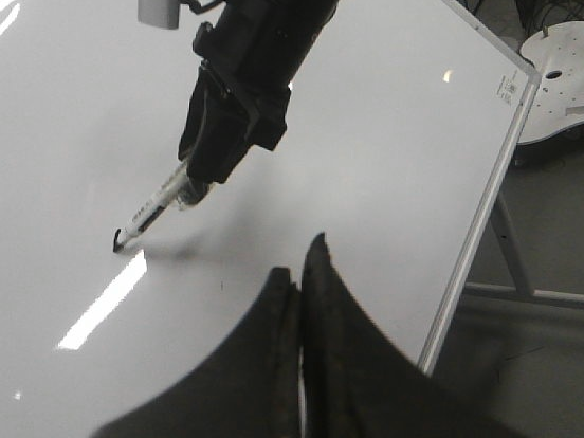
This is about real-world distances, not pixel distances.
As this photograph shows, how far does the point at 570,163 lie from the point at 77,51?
62.48 inches

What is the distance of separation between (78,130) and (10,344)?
0.181 m

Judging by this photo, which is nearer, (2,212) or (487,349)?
(2,212)

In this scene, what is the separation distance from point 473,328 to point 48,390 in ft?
3.934

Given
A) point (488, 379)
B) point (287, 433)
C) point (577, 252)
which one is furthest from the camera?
point (577, 252)

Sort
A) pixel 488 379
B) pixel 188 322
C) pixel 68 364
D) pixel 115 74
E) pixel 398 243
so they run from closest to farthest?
pixel 68 364, pixel 188 322, pixel 115 74, pixel 398 243, pixel 488 379

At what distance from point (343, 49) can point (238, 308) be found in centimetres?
34.3

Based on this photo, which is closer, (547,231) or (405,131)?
(405,131)

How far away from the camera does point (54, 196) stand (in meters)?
0.428

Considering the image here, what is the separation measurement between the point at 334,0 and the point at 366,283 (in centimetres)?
28.6

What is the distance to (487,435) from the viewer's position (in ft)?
0.206

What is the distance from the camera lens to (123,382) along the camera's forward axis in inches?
15.81

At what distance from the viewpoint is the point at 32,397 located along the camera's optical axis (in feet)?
1.232

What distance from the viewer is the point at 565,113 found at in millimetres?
1600

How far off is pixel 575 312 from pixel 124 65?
3.996 ft

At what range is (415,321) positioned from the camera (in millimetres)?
531

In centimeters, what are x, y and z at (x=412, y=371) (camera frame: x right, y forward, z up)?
(1.8, 7.9, -2.3)

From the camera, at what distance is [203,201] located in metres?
0.479

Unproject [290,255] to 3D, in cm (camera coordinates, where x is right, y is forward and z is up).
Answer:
(-0.1, 49.2, -3.4)

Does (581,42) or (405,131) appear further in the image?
(581,42)

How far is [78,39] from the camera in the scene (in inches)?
18.93

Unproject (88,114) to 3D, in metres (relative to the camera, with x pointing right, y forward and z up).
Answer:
(-0.180, 0.462, 0.093)

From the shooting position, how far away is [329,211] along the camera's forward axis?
0.529 metres
